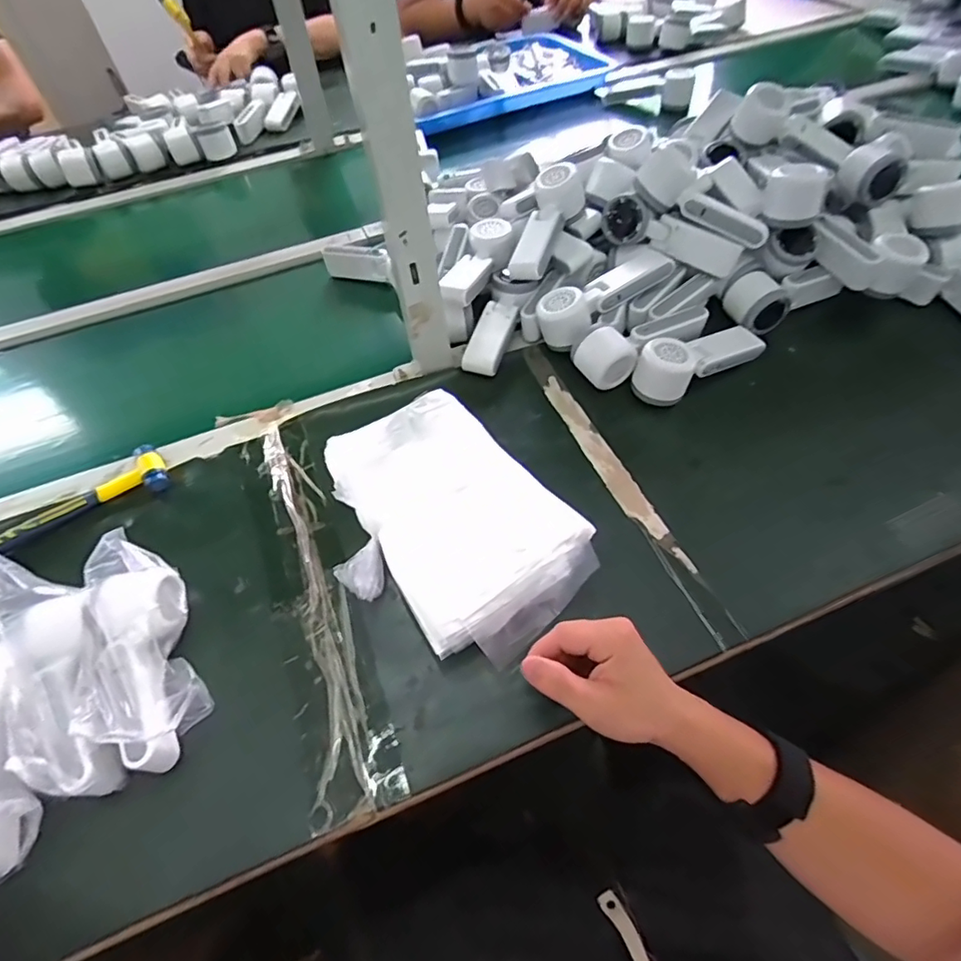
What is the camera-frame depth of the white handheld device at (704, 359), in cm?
61.1
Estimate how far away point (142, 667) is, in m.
0.417
